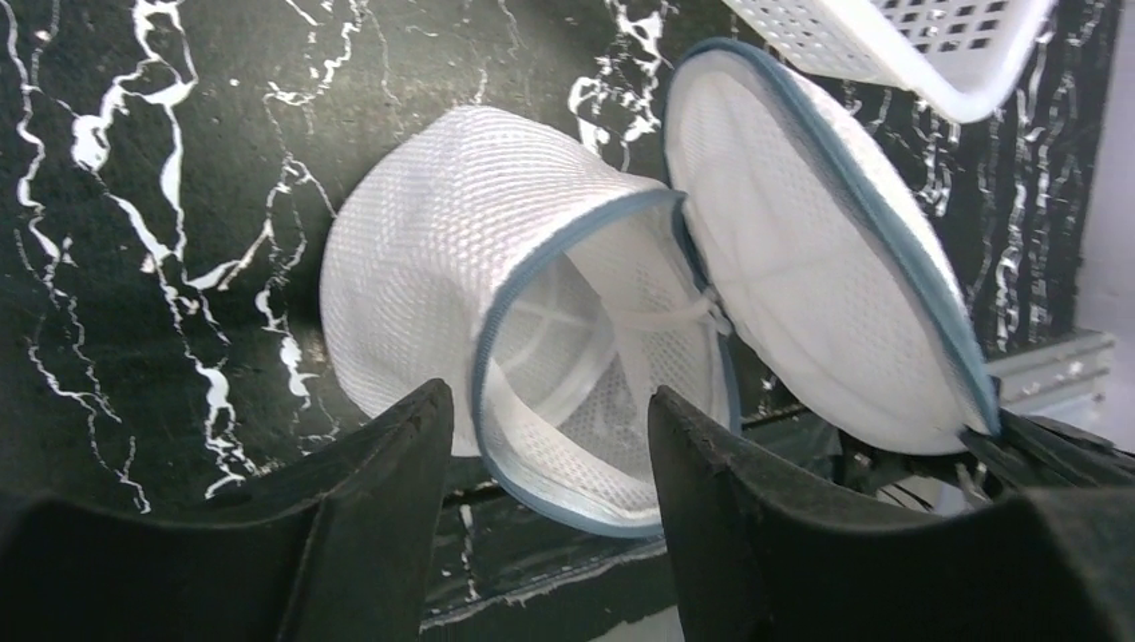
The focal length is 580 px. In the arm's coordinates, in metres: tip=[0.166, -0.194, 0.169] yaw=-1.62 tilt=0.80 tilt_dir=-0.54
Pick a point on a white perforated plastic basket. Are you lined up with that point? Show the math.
White perforated plastic basket: at (896, 54)
Spot straight below the gripper: (415, 309)
Error right in the image ≈ 0.188 m
Error up in the image ≈ 0.115 m
Image right, in the arm's axes = (cos(yaw), sin(yaw)) = (cos(-1.62), sin(-1.62)) = (-0.049, -0.999)
Image up, in the arm's axes = (-sin(yaw), cos(yaw)) = (0.999, -0.049)
Move = error right × image right + error up × image up = 0.188 × (-0.049, -0.999) + 0.115 × (0.999, -0.049) = (0.106, -0.193) m
New position = tip + move = (0.166, -0.194) + (0.106, -0.193) = (0.272, -0.387) m
Distance to move = √(0.106² + (-0.193)²) = 0.220 m
Lined up (within 0.02 m)? 0.220 ≥ 0.02, so no
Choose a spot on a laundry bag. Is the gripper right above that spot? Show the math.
Laundry bag: at (545, 337)
Spot straight below the gripper: (415, 309)
Error right in the image ≈ 0.070 m
Error up in the image ≈ -0.021 m
Image right, in the arm's axes = (cos(yaw), sin(yaw)) = (cos(-1.62), sin(-1.62)) = (-0.049, -0.999)
Image up, in the arm's axes = (-sin(yaw), cos(yaw)) = (0.999, -0.049)
Move = error right × image right + error up × image up = 0.070 × (-0.049, -0.999) + (-0.021) × (0.999, -0.049) = (-0.024, -0.069) m
New position = tip + move = (0.166, -0.194) + (-0.024, -0.069) = (0.142, -0.263) m
Distance to move = √((-0.024)² + (-0.069)²) = 0.073 m
Lined up (within 0.02 m)? 0.073 ≥ 0.02, so no
